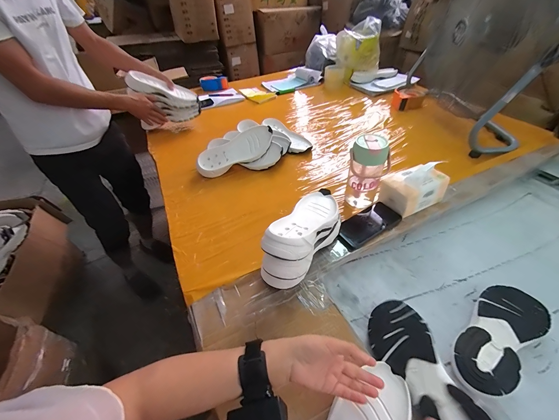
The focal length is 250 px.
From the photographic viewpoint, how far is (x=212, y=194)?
2.527ft

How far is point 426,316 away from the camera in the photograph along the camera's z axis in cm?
51.8

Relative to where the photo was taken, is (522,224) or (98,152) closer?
(522,224)

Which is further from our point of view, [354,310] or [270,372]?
[354,310]

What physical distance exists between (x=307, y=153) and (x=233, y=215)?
15.16 inches

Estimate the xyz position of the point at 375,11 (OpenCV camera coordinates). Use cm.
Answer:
(79.6, -164.9, 210.1)

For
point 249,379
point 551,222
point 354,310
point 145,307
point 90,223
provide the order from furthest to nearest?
point 145,307
point 90,223
point 551,222
point 354,310
point 249,379

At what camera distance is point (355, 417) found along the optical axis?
36.4 centimetres

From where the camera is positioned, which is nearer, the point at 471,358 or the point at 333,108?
the point at 471,358

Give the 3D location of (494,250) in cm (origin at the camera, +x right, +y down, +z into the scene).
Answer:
(53.9, 10.1, 63.3)

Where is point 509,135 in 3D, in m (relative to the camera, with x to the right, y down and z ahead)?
(0.796, -0.257, 0.875)

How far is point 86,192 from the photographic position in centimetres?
105.6

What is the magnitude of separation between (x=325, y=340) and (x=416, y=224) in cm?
43.4

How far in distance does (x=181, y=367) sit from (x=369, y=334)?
13.29 inches

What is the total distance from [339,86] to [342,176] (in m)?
0.862

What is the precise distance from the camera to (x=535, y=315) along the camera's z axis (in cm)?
47.8

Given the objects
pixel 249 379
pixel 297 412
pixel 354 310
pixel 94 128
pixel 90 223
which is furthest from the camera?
pixel 90 223

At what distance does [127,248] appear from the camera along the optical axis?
1.316 metres

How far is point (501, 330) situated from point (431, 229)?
287 millimetres

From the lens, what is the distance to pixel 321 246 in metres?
0.564

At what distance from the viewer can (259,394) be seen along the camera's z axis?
319 mm

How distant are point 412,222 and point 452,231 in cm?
14.3

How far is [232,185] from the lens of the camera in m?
0.792
